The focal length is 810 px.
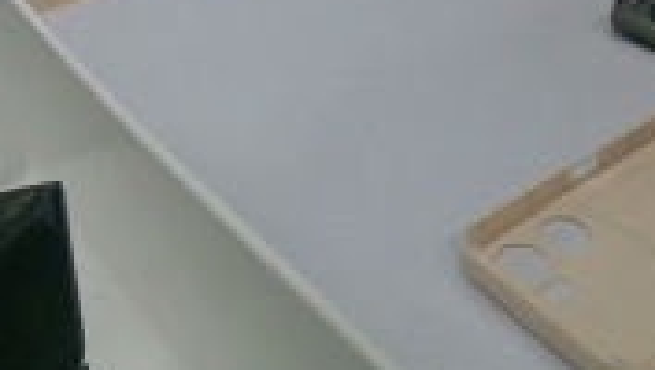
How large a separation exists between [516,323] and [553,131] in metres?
0.104

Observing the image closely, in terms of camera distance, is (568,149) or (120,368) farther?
(568,149)

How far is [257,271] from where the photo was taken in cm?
15.4

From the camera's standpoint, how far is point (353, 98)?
35.1cm

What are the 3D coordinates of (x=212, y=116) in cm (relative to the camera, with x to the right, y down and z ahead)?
(-4.8, -2.9, 34.7)

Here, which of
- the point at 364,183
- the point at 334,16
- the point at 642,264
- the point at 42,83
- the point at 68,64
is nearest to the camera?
the point at 68,64

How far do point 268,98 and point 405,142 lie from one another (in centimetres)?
6.9

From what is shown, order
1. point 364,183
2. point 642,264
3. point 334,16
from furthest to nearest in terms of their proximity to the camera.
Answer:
1. point 334,16
2. point 364,183
3. point 642,264

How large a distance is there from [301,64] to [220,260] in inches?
8.62

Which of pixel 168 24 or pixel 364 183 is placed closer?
pixel 364 183

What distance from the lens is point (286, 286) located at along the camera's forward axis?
14.5 centimetres

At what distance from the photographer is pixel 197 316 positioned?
20.2 centimetres

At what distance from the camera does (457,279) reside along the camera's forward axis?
26.5cm

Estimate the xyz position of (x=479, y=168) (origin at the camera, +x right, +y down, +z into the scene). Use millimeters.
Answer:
(59, -7, 308)

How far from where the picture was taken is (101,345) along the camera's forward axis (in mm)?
255

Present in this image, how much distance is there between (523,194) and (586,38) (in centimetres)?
13.4

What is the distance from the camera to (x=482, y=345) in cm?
24.3

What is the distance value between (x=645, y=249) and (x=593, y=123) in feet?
0.246

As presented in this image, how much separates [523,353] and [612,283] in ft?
0.140

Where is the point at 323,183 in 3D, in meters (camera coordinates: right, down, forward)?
(0.000, -0.001, 0.308)

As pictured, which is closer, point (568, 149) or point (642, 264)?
point (642, 264)

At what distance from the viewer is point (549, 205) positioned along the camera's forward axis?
0.947 ft

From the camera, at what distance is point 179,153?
1.075 ft
